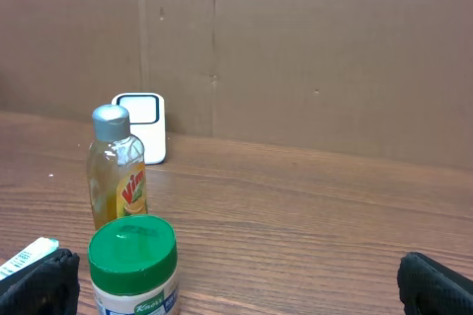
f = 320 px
1. How far away does the ribbed green screw lid sit from the point where this was shot in centimetres?
About 24.6 cm.
2. Jaw opening for the ribbed green screw lid in centimetres?
About 6.2 cm.
